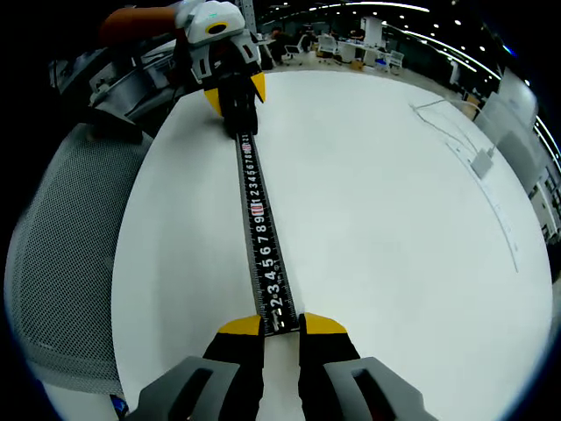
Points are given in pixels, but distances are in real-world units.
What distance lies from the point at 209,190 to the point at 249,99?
136 millimetres

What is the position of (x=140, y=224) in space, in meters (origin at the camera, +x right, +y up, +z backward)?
(-0.161, -0.002, -0.168)

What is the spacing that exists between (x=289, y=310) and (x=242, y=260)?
0.056m

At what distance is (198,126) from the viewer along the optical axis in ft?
0.836

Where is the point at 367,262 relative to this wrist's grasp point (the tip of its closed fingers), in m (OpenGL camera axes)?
(0.066, 0.029, -0.013)

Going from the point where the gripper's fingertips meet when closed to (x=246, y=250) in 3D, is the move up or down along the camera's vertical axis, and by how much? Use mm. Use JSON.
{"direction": "up", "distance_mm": 39}

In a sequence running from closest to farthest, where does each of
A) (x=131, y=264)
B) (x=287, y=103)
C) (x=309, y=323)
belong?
(x=309, y=323) < (x=131, y=264) < (x=287, y=103)

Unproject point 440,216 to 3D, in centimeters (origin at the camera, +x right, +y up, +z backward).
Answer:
(18.0, 0.7, -15.4)

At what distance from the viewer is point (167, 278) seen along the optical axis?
0.138 meters

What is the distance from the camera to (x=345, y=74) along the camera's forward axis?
361 millimetres

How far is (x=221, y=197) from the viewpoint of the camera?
0.177 meters

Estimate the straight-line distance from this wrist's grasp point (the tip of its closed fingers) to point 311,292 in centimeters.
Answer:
2.1

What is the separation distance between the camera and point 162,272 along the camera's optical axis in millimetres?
141

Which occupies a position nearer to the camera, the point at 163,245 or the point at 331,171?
the point at 163,245

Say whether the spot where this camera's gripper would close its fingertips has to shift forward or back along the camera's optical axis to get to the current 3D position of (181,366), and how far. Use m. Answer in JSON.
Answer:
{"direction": "back", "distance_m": 0.080}

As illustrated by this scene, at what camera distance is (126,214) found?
0.176 meters

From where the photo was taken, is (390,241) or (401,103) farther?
(401,103)

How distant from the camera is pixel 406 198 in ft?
0.545

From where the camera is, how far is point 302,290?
132mm

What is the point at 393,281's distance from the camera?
0.424 ft

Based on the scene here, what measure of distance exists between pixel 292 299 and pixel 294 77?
17.59 inches

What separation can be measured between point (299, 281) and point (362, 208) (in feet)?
0.295

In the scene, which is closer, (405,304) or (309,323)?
(309,323)

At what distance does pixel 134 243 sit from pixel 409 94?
65.4 centimetres

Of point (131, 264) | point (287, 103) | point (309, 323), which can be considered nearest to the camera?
point (309, 323)

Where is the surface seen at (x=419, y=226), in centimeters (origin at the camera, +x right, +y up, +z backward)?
(13.9, -0.4, -15.0)

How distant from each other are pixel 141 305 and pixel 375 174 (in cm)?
27.5
